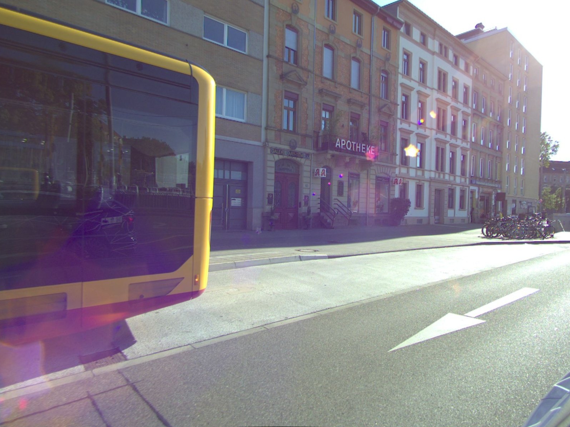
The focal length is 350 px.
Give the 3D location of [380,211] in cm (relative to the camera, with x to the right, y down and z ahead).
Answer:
(703, -15, 2614)

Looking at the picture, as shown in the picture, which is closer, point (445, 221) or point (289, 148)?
point (289, 148)

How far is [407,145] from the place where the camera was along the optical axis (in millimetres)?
28905

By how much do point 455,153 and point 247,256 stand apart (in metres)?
32.2

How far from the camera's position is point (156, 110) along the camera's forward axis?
3923 mm

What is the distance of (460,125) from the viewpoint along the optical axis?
34.8 meters

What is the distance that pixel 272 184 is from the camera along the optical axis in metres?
23.2

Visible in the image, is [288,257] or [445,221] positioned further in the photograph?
[445,221]

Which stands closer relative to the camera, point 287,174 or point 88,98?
point 88,98

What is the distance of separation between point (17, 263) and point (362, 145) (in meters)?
21.5

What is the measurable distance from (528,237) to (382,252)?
11109 mm

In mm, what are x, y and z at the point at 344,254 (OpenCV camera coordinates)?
(1733, 1152, 10271)

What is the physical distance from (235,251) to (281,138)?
1157 cm

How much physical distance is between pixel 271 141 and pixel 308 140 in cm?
292

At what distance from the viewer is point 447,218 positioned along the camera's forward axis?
33138 mm

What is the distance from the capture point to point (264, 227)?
754 inches

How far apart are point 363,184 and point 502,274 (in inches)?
666

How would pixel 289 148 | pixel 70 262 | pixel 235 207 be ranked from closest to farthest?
pixel 70 262
pixel 235 207
pixel 289 148

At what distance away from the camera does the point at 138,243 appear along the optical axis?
12.7ft

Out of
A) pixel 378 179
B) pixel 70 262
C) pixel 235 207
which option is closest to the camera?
pixel 70 262

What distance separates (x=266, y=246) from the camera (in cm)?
1125

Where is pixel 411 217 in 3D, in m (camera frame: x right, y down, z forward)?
(10.42, 0.36, 29.20)

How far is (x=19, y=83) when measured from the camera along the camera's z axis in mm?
3096
